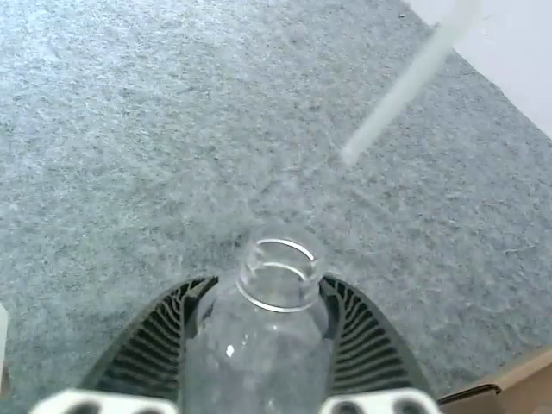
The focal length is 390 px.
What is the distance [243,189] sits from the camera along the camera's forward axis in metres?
0.273

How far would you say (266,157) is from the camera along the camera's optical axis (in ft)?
0.972

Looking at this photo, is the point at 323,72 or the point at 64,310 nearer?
the point at 64,310

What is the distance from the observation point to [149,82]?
1.028 ft

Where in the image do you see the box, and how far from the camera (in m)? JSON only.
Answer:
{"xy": [509, 389], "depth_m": 0.176}

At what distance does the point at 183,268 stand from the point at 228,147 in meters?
0.105

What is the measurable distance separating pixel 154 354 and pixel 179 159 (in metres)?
0.202

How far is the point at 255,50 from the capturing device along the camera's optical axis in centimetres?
37.9

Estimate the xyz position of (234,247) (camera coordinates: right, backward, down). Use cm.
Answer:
(-3.1, -24.3, 2.5)

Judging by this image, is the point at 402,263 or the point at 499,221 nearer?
the point at 402,263

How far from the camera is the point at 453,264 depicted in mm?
280

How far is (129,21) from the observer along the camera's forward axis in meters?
0.354

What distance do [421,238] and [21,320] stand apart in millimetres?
251

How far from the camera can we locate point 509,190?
349mm

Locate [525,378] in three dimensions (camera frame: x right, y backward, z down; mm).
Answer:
(112, -180, 79)

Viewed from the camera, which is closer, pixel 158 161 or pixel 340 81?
pixel 158 161

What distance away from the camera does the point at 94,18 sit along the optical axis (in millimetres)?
345

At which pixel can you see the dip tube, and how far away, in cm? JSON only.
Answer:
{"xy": [401, 90], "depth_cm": 40.0}

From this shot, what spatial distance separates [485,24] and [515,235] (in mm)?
273

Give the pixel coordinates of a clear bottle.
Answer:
(260, 346)
